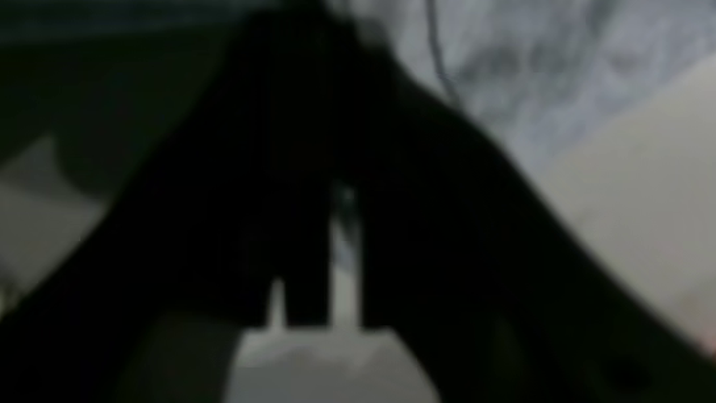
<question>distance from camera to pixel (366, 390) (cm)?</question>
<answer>29.0</answer>
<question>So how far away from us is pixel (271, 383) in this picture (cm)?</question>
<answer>24.2</answer>
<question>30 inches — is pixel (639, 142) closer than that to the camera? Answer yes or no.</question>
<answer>Yes</answer>
